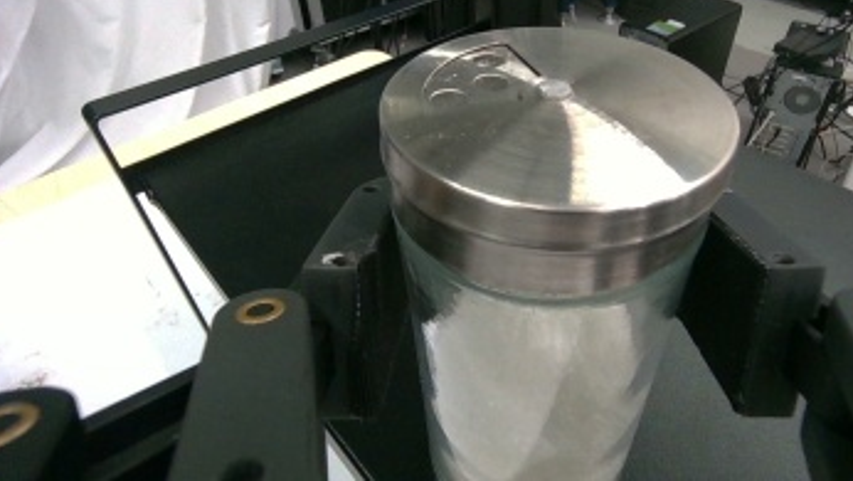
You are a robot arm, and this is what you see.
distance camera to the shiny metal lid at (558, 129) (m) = 0.056
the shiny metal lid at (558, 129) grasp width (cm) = 3.5
